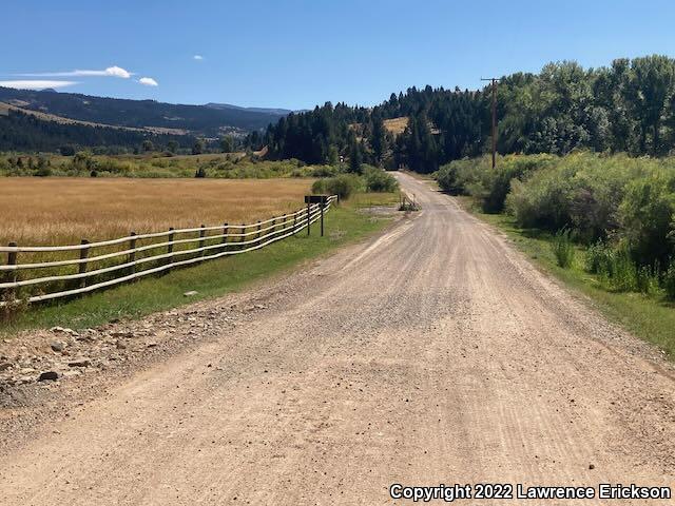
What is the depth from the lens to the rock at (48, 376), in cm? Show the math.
Edge pixels: (38, 376), (59, 376)
Real size parallel to the image plane ≈ 24.2 cm
Size in pixels = 59 − 38 = 21 px
Focal length ≈ 620 px
Depth = focal length × real size ÷ size in pixels = 620 × 24.2 ÷ 21 = 714.5 cm
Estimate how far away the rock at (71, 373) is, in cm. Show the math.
Edge pixels: (61, 376), (82, 372)
Real size parallel to the image plane ≈ 25.7 cm
Size in pixels = √((82 − 61)² + (376 − 372)²) = 21 px
Depth = focal length × real size ÷ size in pixels = 620 × 25.7 ÷ 21 = 758.8 cm
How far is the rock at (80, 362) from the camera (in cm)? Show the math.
Edge pixels: (67, 363), (91, 362)
Real size parallel to the image plane ≈ 31.0 cm
Size in pixels = √((91 − 67)² + (363 − 362)²) = 24 px
Depth = focal length × real size ÷ size in pixels = 620 × 31.0 ÷ 24 = 800.8 cm
